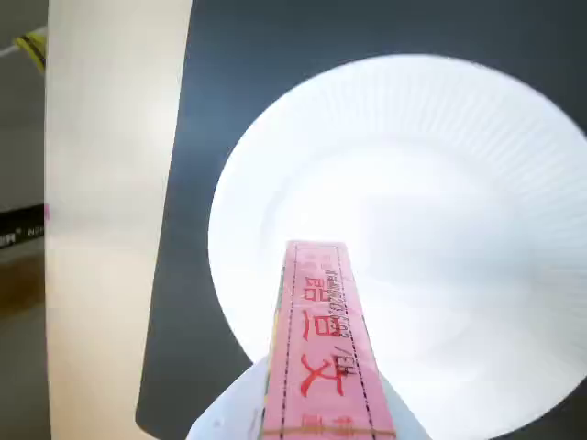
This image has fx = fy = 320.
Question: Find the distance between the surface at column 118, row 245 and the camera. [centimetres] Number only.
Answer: 25.8

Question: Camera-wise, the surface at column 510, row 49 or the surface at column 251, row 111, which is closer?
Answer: surface at column 510, row 49

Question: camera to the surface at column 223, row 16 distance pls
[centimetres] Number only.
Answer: 17.6

